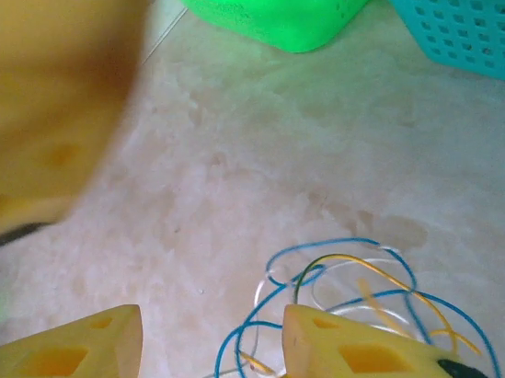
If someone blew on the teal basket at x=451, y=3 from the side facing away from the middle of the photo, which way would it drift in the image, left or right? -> left
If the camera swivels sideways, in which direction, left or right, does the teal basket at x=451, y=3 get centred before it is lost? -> right
